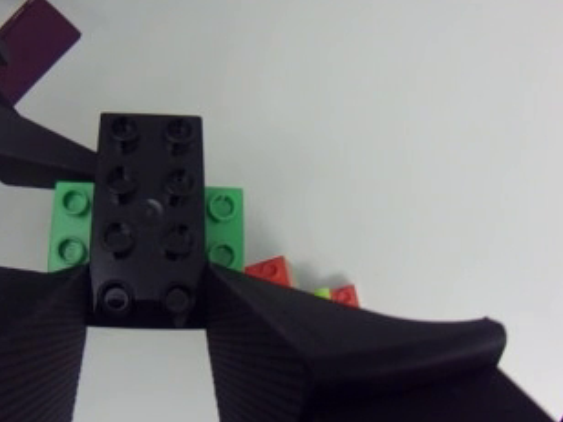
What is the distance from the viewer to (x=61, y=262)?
0.110 m

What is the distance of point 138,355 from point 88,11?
473 mm

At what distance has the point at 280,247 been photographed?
0.309 metres

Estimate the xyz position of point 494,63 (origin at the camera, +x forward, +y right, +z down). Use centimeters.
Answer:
(31.0, 19.3, -11.5)

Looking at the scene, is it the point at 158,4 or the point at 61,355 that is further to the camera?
the point at 158,4

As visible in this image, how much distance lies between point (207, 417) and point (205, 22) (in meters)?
0.383

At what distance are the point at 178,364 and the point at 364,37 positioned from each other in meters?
0.316

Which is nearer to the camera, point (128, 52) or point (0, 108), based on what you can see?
point (0, 108)

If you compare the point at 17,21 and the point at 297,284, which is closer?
the point at 297,284

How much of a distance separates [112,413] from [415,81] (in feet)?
1.193

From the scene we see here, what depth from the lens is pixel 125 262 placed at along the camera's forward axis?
0.336 ft

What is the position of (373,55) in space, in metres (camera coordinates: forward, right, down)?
(0.344, 0.088, -0.131)

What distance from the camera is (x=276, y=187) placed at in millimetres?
327

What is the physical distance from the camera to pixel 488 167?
28.7 cm

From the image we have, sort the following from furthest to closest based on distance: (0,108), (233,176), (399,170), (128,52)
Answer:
(128,52) > (233,176) > (399,170) > (0,108)

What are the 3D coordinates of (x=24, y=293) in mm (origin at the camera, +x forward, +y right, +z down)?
(62, -44, 16)

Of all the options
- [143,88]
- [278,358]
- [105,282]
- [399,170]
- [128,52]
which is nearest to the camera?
[278,358]

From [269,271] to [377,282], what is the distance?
9.4 centimetres

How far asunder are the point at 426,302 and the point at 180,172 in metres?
0.216

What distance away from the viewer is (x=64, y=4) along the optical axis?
529 mm

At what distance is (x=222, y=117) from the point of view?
14.34 inches

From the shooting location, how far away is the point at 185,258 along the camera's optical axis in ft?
0.348

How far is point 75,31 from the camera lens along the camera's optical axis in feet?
1.579
